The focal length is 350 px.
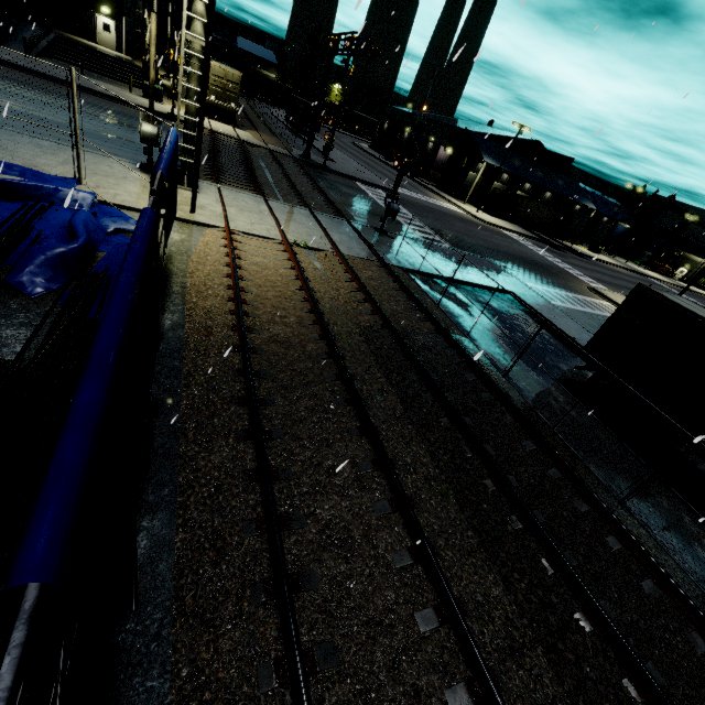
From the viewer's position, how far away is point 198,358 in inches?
271

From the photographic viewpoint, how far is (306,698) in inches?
131

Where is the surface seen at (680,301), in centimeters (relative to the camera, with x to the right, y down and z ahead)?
(985, -154, 1059)

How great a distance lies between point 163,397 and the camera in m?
5.99

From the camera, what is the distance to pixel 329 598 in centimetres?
427

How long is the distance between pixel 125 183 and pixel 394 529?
47.1 feet

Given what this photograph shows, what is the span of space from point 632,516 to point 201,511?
28.4 feet

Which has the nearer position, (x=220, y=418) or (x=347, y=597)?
(x=347, y=597)

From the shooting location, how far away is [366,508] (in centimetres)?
543

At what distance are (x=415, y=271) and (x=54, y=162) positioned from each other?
1402 cm

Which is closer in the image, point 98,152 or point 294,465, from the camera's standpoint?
point 294,465

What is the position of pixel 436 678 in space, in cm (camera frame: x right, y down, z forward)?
(96, 369, 400)

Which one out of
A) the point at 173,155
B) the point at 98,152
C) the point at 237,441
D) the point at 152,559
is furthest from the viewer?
the point at 98,152

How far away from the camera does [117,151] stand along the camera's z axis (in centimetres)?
1606

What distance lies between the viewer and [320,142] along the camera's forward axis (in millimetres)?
47531

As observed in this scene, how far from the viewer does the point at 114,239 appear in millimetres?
9453

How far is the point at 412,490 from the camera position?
235 inches

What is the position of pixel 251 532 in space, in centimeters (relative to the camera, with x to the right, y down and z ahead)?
(-130, 232, 454)

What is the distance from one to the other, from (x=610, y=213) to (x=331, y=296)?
77614 millimetres

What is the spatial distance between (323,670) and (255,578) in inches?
45.9

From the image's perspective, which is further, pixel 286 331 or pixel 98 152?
pixel 98 152

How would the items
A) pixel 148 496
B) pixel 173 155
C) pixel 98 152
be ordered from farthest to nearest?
1. pixel 98 152
2. pixel 173 155
3. pixel 148 496

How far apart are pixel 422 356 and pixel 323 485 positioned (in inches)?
212
